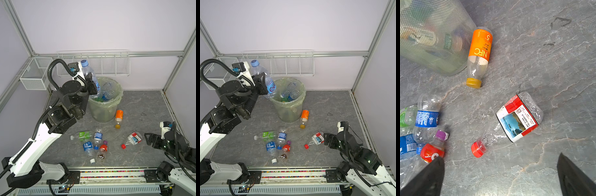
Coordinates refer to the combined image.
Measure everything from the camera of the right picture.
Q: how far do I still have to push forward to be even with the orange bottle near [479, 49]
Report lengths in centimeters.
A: 30.4 cm.
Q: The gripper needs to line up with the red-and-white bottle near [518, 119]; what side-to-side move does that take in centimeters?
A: Right 3.9 cm.
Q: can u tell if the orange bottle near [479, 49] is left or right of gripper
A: Left.
